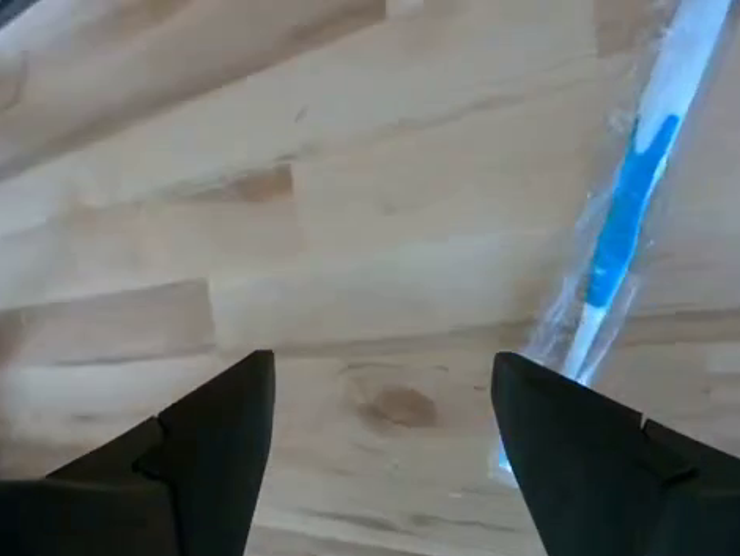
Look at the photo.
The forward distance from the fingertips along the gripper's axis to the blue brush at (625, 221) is 6.2 cm.
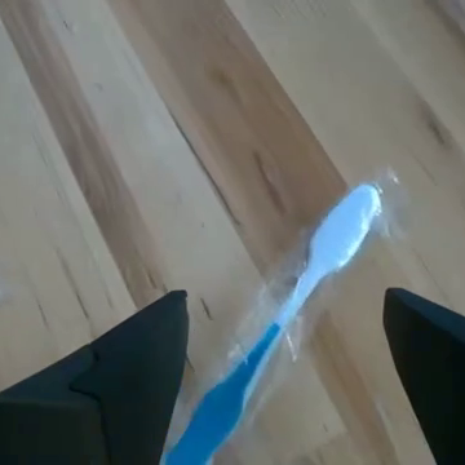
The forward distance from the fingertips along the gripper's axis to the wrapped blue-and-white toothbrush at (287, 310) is 1.2 cm.
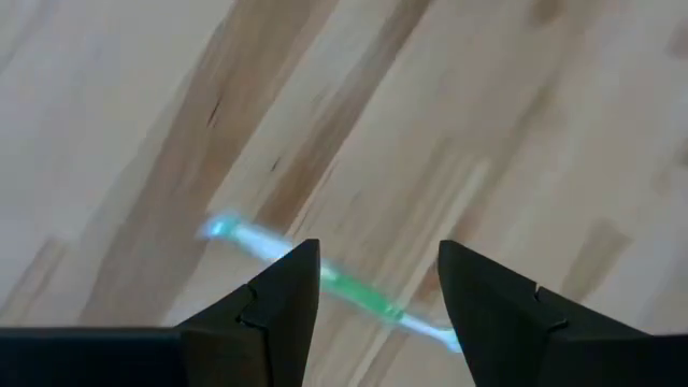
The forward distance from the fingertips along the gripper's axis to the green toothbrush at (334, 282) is 7.9 cm.
